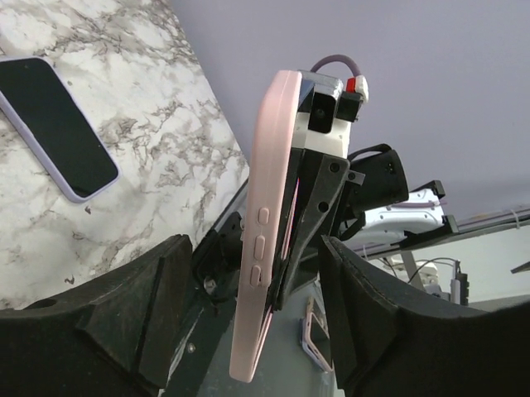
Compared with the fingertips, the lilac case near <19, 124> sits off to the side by 22.7 cm to the left.
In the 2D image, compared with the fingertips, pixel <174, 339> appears lower.
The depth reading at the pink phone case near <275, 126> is 10.0 cm.
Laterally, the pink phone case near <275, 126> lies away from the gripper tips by 0.9 cm to the right.
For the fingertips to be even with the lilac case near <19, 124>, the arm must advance 17.0 cm.
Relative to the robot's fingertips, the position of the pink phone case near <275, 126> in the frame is higher.
